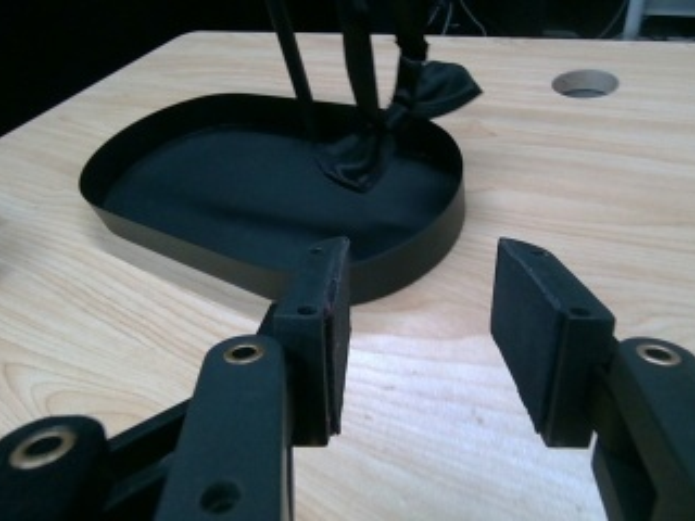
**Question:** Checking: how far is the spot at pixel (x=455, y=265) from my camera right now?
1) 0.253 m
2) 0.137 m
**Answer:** 1) 0.253 m

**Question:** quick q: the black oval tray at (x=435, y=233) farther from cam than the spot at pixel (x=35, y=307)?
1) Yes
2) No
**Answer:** 2) No

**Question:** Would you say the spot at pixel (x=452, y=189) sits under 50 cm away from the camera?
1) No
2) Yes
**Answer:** 2) Yes

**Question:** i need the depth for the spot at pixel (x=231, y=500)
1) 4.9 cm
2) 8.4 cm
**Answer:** 1) 4.9 cm

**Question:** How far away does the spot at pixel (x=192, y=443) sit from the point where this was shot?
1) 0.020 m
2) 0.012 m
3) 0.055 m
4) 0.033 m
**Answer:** 3) 0.055 m

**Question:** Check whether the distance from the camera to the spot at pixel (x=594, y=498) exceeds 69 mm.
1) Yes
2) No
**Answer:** 1) Yes

